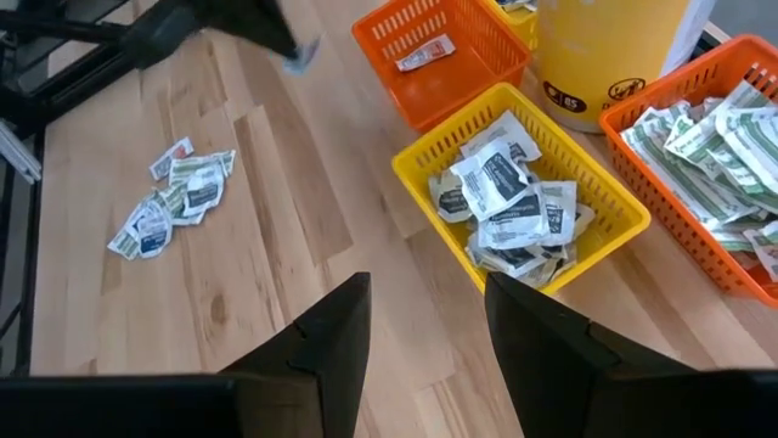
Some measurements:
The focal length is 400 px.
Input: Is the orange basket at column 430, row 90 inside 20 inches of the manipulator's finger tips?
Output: Yes
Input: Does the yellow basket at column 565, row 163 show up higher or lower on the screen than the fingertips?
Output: The yellow basket at column 565, row 163 is higher in the photo.
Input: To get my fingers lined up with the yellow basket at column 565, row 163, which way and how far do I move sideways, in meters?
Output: It's 0.12 meters to the right.
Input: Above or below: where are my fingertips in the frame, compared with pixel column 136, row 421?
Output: In the frame, the fingertips are above pixel column 136, row 421.
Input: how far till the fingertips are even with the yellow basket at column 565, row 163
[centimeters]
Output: Approx. 19 centimeters.
